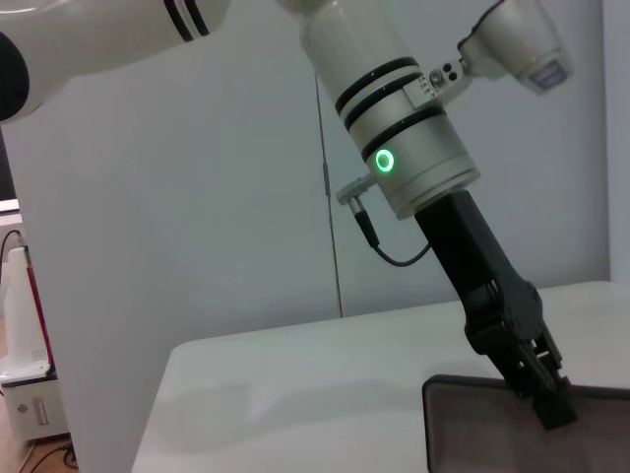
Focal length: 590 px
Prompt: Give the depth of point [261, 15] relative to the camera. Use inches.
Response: Around 27.6 in.

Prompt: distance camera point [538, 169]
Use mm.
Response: Around 792 mm.

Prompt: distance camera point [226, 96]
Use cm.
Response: Around 72.2 cm.

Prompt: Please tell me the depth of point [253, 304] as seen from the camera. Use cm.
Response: Around 79.5 cm.

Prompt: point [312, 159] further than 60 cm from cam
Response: Yes.

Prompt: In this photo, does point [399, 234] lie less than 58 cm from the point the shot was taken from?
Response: No.

